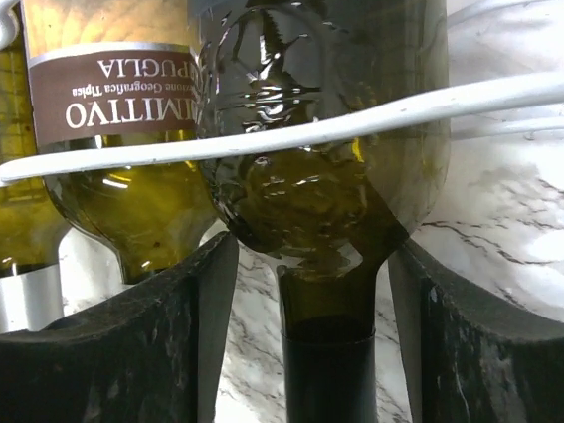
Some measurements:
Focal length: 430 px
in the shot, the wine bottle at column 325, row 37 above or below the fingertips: above
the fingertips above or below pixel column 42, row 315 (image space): above
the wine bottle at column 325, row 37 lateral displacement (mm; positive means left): -4
